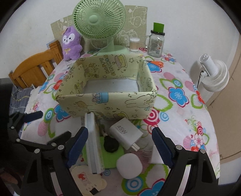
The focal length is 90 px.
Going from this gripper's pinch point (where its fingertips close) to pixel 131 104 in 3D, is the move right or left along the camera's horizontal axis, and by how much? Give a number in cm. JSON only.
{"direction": "right", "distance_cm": 2.0}

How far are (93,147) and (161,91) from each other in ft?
0.822

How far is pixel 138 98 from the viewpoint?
15.2 cm

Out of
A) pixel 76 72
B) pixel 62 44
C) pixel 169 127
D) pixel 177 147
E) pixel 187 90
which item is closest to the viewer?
pixel 177 147

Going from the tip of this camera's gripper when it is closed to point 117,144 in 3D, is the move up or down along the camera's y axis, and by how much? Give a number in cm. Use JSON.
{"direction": "down", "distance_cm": 4.8}

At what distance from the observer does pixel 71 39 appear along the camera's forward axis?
0.368 m

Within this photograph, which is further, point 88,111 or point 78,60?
point 78,60

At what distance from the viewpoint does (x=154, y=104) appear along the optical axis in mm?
247

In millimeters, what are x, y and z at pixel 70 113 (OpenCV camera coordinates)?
(-116, 24, 194)

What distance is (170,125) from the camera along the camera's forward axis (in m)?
0.208

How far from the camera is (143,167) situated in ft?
0.514

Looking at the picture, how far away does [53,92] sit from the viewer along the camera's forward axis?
30.3 cm

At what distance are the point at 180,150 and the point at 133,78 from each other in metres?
0.261

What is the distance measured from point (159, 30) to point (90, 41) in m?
0.409

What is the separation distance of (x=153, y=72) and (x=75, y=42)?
1.434 feet

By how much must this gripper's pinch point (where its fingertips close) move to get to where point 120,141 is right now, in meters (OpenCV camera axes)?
(0.000, 0.038, 0.044)

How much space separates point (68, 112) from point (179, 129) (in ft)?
0.909

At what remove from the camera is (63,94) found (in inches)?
6.86

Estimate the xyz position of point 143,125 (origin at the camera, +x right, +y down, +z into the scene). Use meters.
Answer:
(0.056, 0.053, 0.214)

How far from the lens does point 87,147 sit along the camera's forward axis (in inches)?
5.62

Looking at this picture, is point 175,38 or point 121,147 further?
point 175,38

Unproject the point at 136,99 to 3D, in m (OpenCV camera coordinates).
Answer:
(0.028, -0.007, 0.153)

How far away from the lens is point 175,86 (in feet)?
0.934

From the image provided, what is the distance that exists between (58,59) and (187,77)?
2.530 feet

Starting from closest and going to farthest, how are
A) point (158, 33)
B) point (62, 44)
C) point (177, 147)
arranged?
1. point (177, 147)
2. point (158, 33)
3. point (62, 44)

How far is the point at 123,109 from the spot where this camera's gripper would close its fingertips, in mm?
58

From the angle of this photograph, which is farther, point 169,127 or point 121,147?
point 169,127
